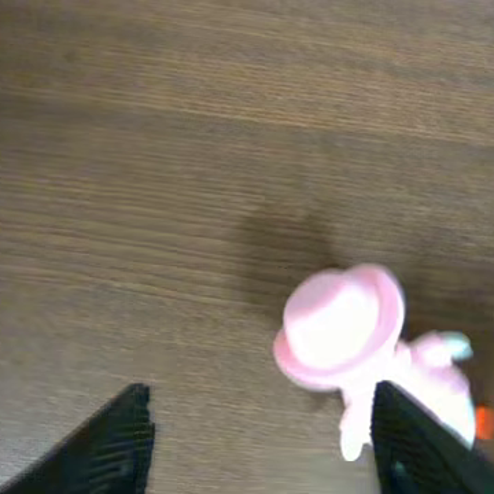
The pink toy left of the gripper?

no

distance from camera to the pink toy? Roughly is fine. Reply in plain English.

Roughly 17 cm.

